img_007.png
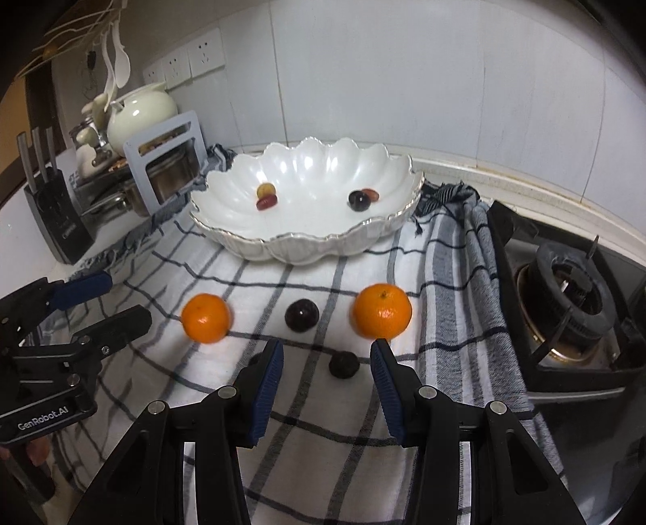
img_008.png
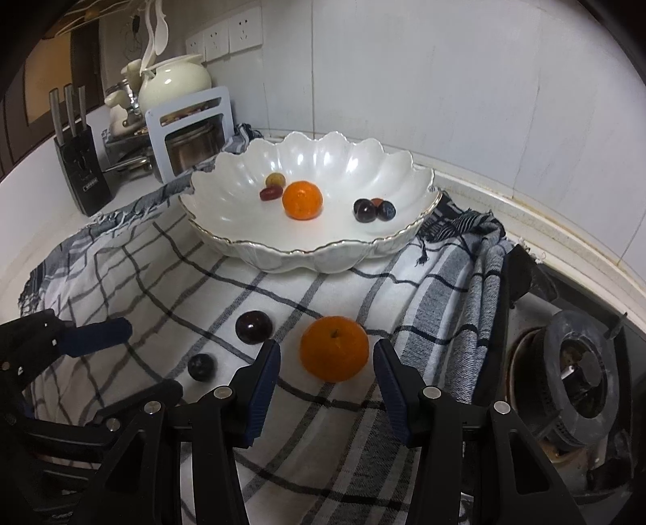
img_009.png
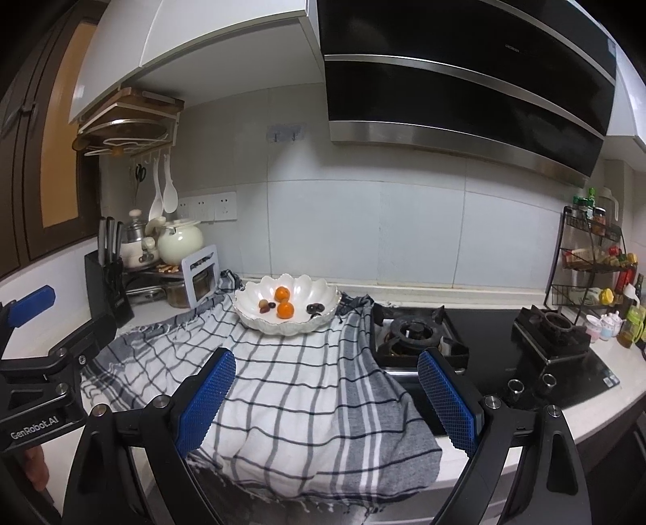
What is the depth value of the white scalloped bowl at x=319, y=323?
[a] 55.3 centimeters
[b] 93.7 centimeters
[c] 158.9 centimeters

a

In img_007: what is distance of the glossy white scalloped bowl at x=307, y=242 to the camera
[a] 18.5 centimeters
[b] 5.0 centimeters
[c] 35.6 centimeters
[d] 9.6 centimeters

a

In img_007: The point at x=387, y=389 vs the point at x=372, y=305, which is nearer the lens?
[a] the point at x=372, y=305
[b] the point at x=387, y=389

b

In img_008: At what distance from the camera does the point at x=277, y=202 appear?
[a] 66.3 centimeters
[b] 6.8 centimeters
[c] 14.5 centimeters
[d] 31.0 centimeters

d

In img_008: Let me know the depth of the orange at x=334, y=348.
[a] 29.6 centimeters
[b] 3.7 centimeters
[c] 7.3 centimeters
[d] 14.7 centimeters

d

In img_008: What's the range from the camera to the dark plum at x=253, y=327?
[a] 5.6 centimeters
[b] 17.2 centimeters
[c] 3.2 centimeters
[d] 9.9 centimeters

b

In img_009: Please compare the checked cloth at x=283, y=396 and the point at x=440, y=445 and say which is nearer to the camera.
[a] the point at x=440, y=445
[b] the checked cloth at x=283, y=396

a

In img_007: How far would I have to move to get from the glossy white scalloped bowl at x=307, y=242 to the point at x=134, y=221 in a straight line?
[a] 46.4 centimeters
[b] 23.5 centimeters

a

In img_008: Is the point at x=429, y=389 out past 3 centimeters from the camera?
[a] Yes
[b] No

a

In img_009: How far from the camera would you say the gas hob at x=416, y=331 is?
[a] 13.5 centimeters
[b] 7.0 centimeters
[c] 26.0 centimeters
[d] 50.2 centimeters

d

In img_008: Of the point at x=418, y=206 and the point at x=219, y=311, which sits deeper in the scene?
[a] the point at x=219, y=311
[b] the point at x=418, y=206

b

